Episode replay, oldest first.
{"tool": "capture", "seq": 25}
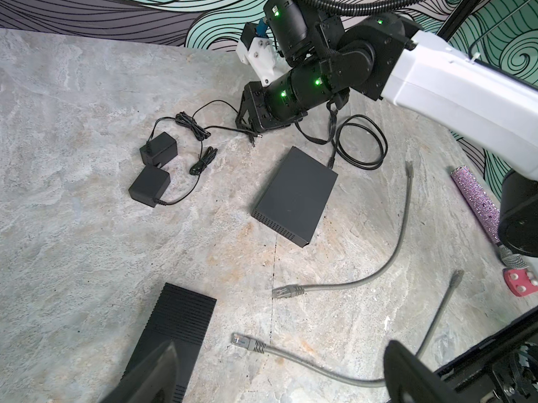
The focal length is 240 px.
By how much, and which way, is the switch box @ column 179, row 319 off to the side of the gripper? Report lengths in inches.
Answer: 4.5 inches to the left
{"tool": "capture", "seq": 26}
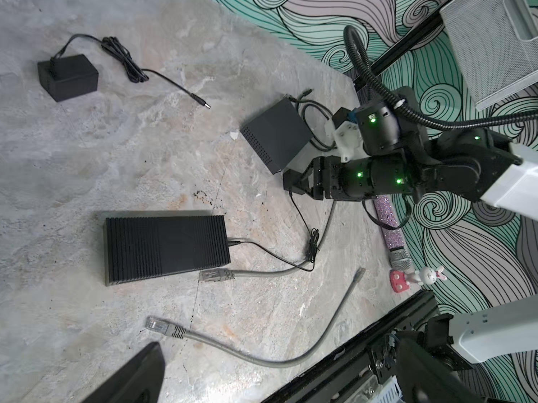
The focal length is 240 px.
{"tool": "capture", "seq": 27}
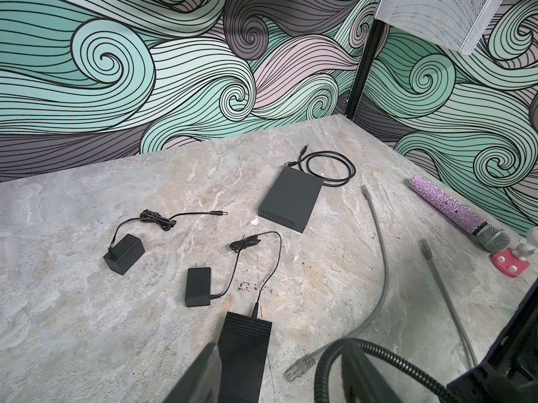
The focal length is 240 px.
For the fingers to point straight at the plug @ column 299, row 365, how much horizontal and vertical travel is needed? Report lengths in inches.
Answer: 1.1 inches to the right, 9.2 inches down
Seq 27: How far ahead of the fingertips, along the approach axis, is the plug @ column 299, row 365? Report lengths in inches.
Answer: approx. 5.7 inches
